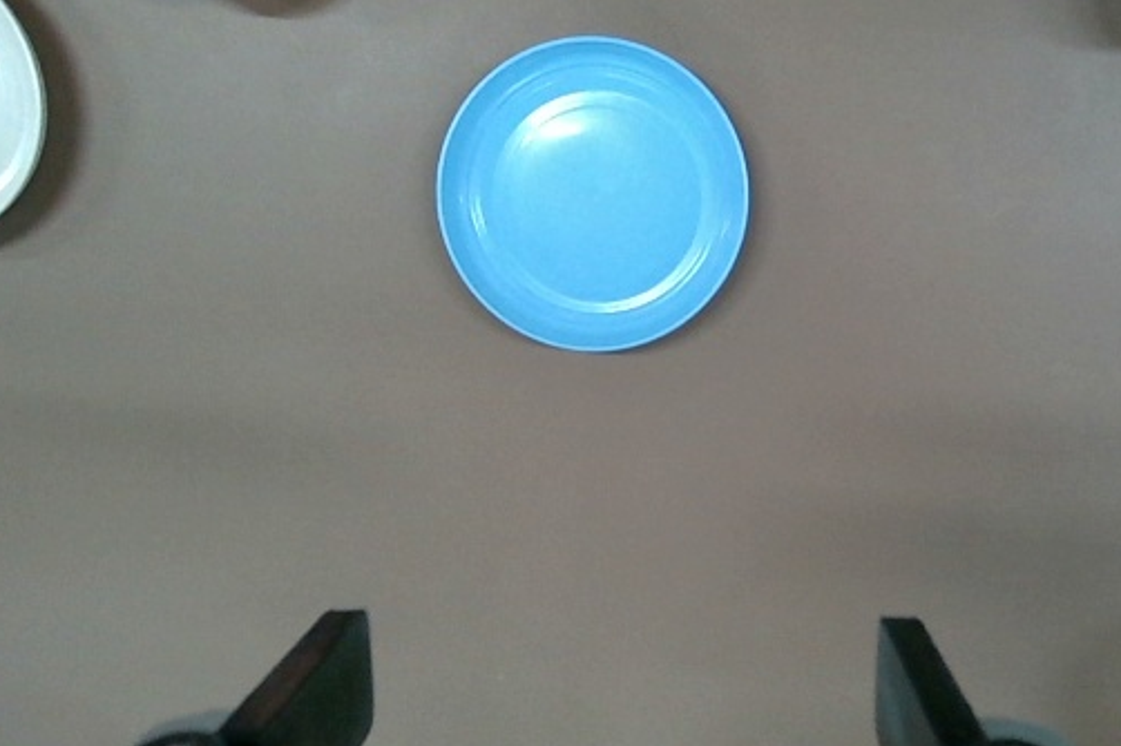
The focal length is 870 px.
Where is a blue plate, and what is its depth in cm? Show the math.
Location: (590, 186)
Edge pixels: (592, 36), (592, 349)
Span in pixels = 349 − 36 = 313 px
True span ≈ 19.9 cm
Depth = focal length × true span ÷ span in pixels = 870 × 19.9 ÷ 313 = 55.3 cm
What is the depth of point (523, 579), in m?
0.613
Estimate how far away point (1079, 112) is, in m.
0.558
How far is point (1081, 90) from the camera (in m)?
0.556
